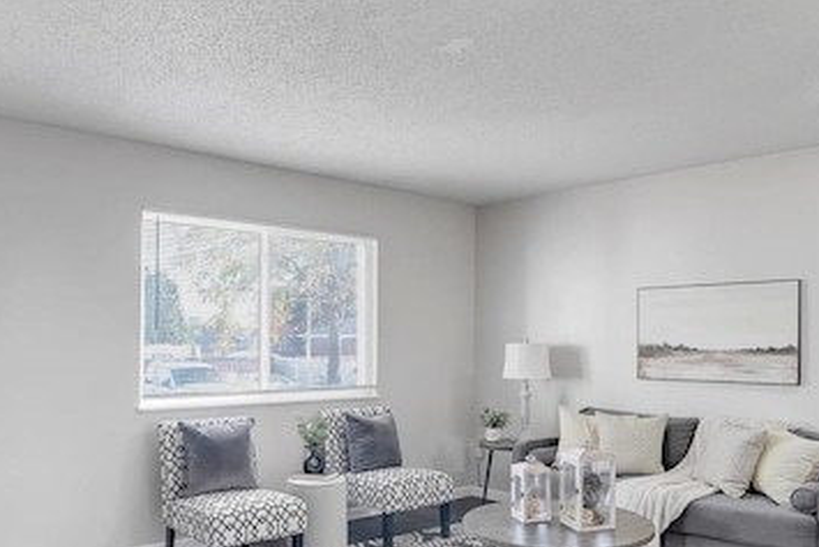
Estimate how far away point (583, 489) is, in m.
3.246
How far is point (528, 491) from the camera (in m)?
3.358
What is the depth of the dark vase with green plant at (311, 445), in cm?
461.3
